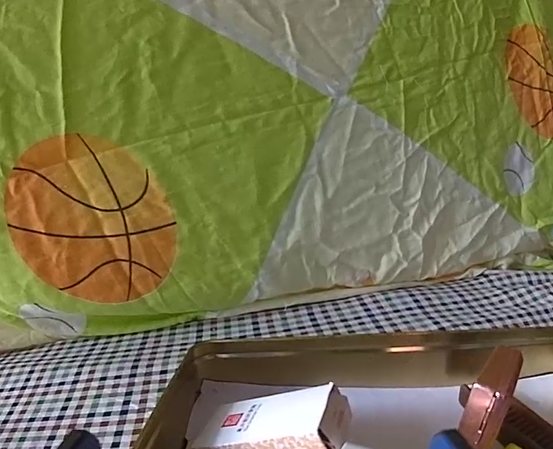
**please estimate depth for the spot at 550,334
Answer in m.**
0.232m.

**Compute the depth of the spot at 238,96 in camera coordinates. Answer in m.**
0.340m.

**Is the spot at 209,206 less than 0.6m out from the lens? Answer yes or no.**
Yes.

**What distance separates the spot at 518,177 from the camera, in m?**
0.439m.

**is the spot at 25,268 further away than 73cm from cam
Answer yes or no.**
No.

